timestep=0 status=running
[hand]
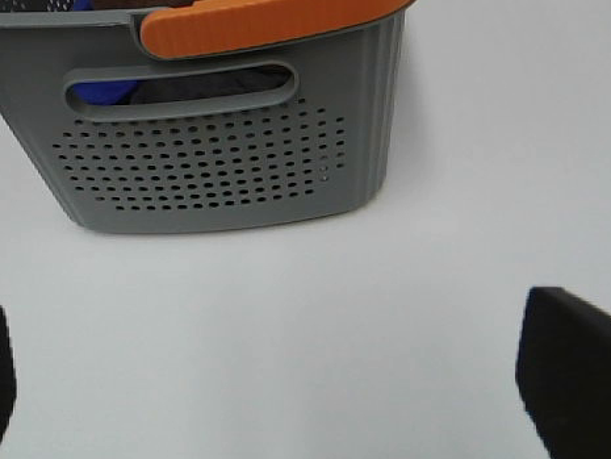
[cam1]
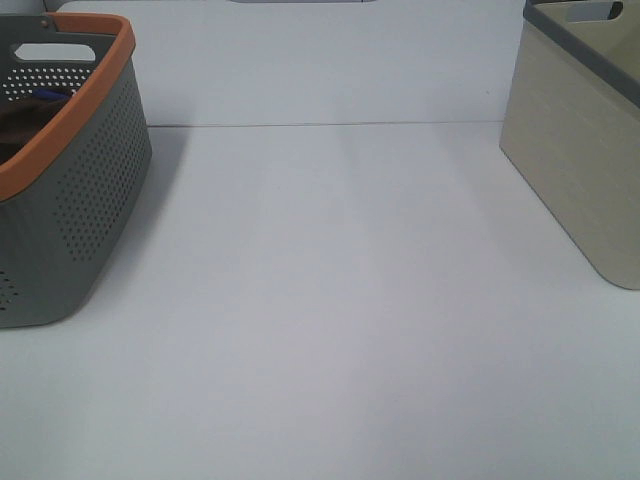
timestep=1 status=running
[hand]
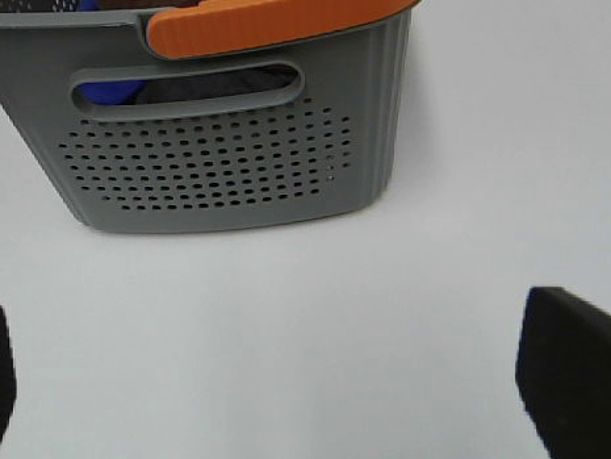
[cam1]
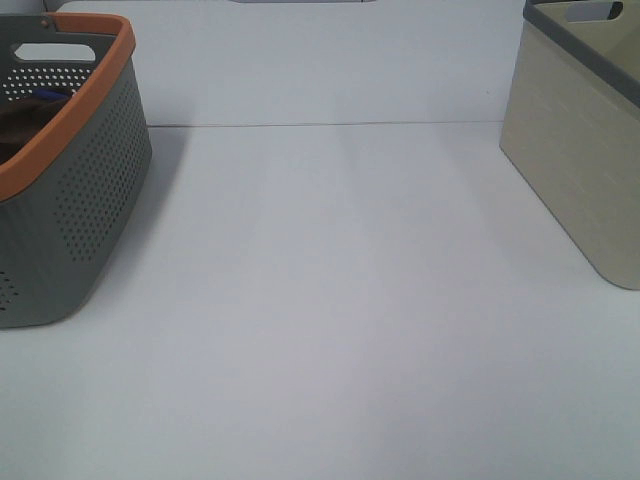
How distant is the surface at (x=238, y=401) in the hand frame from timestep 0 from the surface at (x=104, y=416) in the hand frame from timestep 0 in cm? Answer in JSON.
{"answer_cm": 8}
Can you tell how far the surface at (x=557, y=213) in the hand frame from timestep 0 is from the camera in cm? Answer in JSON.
{"answer_cm": 44}
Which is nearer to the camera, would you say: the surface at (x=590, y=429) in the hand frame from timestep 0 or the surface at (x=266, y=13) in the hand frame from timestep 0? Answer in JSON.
{"answer": "surface at (x=590, y=429) in the hand frame from timestep 0"}
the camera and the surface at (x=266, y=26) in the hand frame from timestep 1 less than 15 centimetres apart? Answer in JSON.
{"answer": false}
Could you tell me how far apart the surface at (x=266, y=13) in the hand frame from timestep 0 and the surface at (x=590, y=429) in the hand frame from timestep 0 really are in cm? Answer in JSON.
{"answer_cm": 23}
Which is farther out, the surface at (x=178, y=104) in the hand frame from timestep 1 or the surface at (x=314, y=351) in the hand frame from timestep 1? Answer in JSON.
{"answer": "surface at (x=314, y=351) in the hand frame from timestep 1"}
